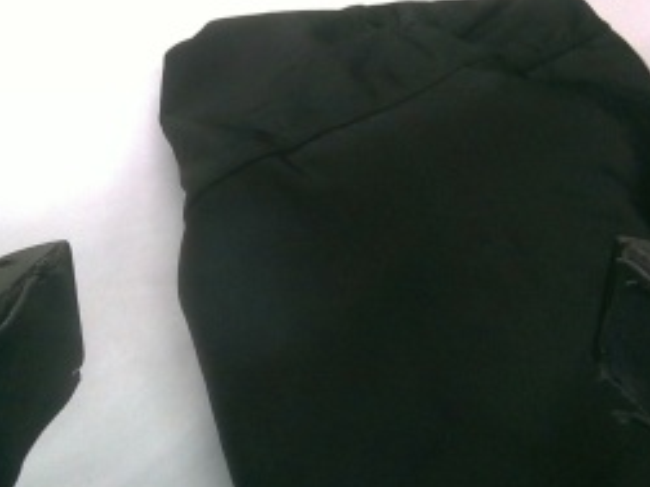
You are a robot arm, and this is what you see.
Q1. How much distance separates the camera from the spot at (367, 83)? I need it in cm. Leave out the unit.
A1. 22.9

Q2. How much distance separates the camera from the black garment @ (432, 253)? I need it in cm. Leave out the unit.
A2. 18.9

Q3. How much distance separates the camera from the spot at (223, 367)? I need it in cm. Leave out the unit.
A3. 15.3

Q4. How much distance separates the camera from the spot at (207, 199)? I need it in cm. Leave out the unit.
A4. 18.6

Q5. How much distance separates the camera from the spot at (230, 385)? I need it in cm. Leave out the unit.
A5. 14.9

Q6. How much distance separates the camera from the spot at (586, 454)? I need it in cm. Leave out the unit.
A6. 15.3

